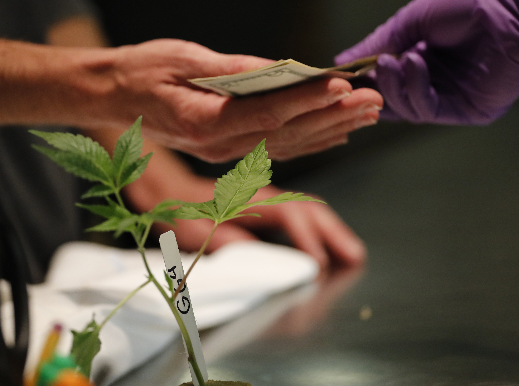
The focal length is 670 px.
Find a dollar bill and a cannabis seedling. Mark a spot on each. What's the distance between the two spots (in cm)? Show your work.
Dollar bill: at (281, 77), depth ≈ 43.2 cm
Cannabis seedling: at (140, 224), depth ≈ 35.5 cm
Offset in the image plane ≈ 11.9 cm
Depth offset = 43.2 − 35.5 = 7.7 cm
Distance = √(offset in the image plane² + depth offset²) = √(11.9² + 7.7²) = 14.2 cm
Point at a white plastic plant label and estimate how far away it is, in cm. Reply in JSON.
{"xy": [182, 299], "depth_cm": 38.4}
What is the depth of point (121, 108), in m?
0.523
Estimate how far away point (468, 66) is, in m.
0.505
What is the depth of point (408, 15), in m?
0.505
